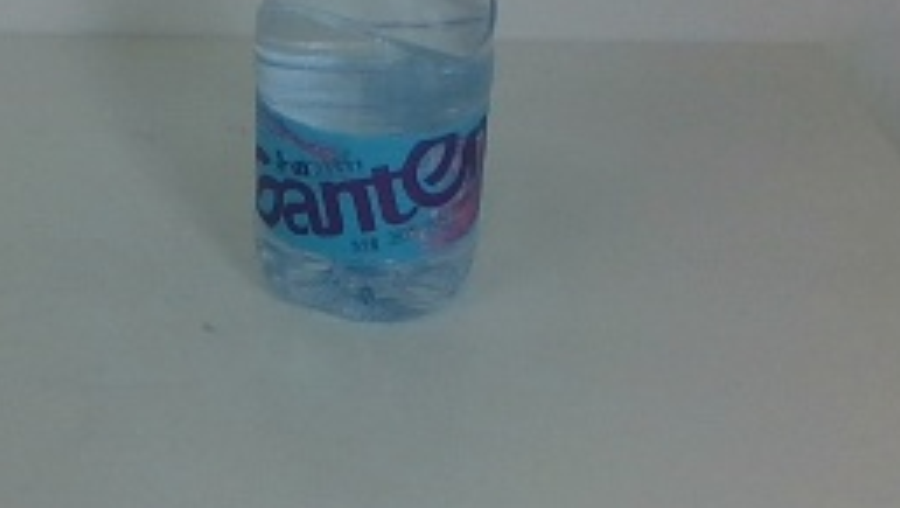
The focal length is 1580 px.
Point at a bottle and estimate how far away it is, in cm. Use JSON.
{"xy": [372, 33], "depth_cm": 41.2}
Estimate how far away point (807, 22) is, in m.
0.640
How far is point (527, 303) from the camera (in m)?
0.470
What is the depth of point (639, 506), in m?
0.388
